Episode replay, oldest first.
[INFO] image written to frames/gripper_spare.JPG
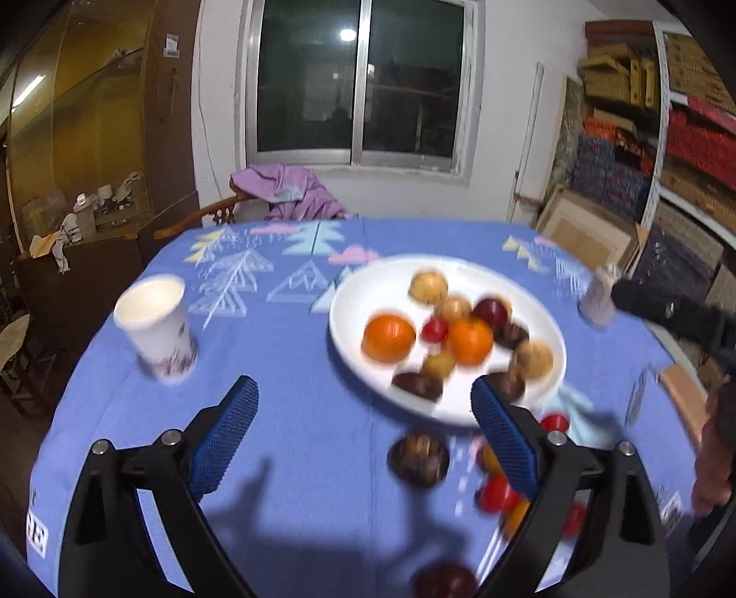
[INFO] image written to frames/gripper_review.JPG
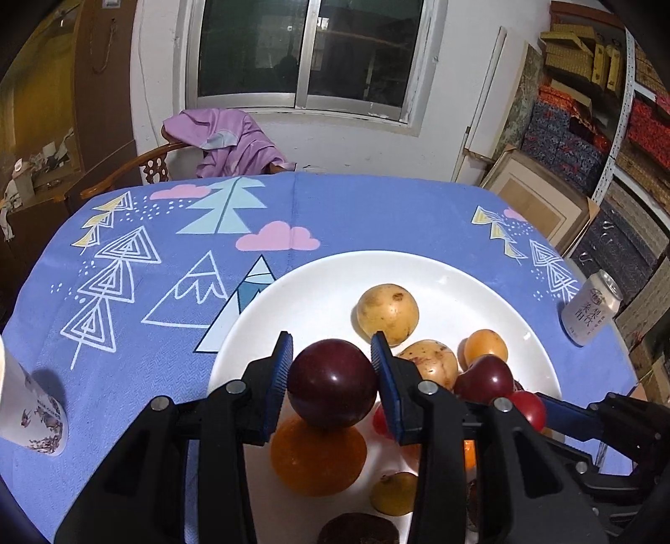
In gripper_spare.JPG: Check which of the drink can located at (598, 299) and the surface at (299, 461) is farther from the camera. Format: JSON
{"estimate": "drink can located at (598, 299)"}

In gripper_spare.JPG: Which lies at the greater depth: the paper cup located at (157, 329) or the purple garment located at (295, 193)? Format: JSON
{"estimate": "purple garment"}

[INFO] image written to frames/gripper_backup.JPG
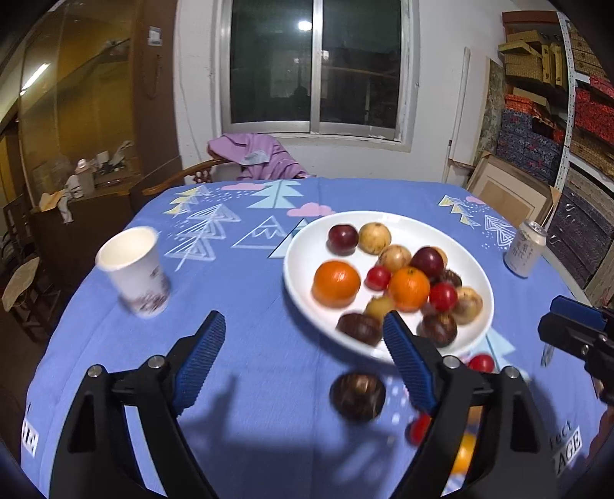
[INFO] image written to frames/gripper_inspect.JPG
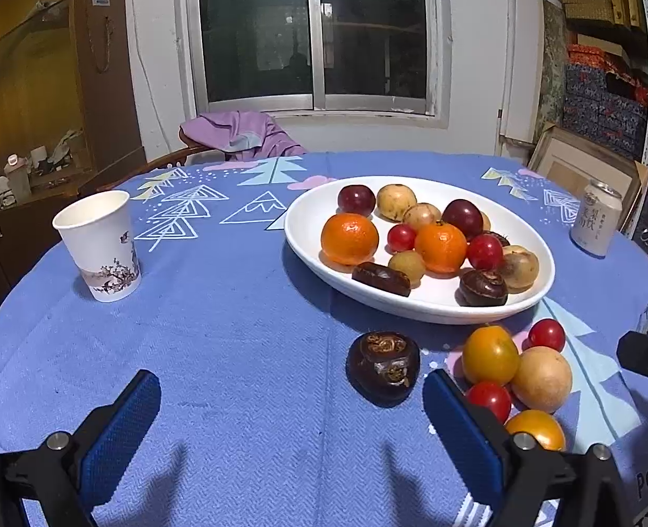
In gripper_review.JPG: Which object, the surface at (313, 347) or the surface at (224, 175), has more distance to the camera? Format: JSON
{"estimate": "surface at (224, 175)"}

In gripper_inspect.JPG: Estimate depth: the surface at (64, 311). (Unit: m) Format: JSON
{"estimate_m": 0.218}

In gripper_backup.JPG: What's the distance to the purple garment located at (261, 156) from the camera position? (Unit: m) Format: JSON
{"estimate_m": 0.963}

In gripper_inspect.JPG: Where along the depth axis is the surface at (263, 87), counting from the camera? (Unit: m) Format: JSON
{"estimate_m": 1.318}

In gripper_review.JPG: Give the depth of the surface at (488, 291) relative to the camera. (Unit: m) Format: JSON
{"estimate_m": 0.207}

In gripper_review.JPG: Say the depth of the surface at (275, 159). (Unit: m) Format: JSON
{"estimate_m": 0.648}

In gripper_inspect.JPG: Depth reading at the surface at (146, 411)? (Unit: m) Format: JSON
{"estimate_m": 0.087}

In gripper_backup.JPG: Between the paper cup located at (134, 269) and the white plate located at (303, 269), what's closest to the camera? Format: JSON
{"estimate": "paper cup"}

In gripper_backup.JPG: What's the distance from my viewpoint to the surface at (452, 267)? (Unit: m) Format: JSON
{"estimate_m": 0.285}

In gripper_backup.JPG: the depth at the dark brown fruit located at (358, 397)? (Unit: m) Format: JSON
{"estimate_m": 0.149}

